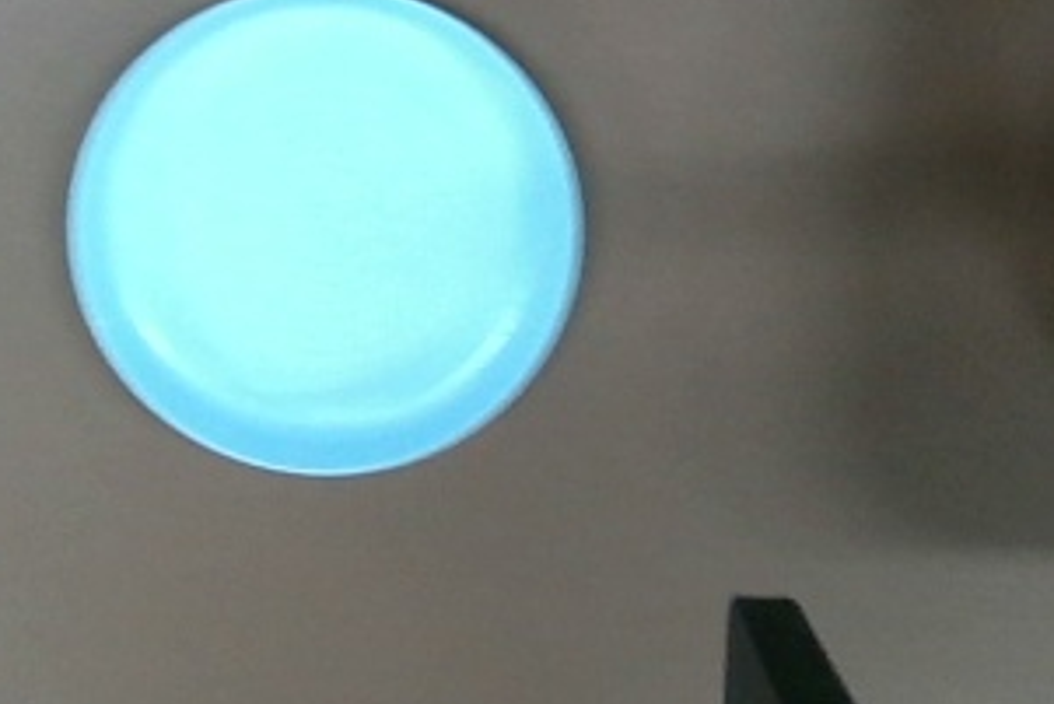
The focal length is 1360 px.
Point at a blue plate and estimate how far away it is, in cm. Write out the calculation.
Location: (320, 225)
Edge pixels: (68, 229), (583, 229)
Apparent size = 583 - 68 = 515 px
Physical size ≈ 19.0 cm
Distance = focal length × physical size / apparent size = 1360 × 19.0 / 515 = 50.2 cm
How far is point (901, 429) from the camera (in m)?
0.540
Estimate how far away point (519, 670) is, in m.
0.556
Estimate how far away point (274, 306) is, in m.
0.518
